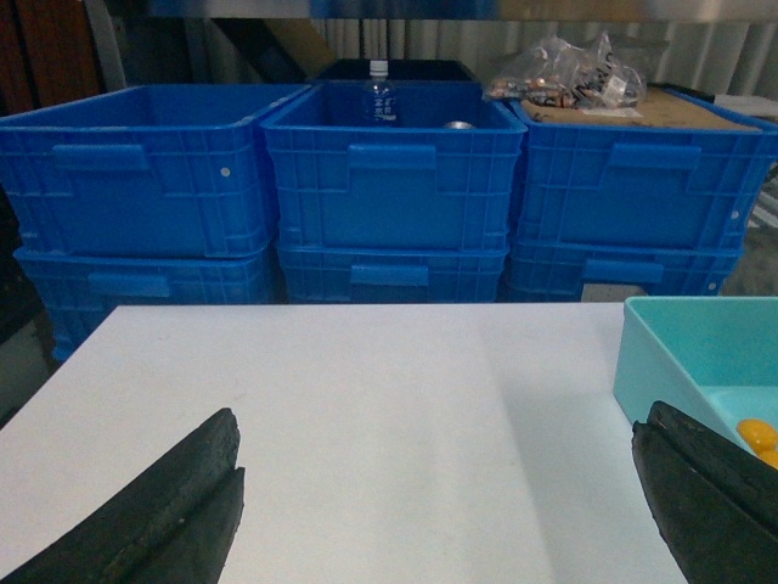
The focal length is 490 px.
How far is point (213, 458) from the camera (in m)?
0.087
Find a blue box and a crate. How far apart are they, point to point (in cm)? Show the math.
Blue box: pixel (362, 276), depth: about 64.6 cm
Crate: pixel (417, 185), depth: about 59.5 cm
Gap across the image: about 12.8 cm
Depth gap = 64.6 - 59.5 = 5.1 cm
Total distance = sqrt(gap across the image^2 + depth gap^2) = sqrt(12.8^2 + 5.1^2) = 13.8 cm
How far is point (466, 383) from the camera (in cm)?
49.2
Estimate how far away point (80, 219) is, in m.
0.586
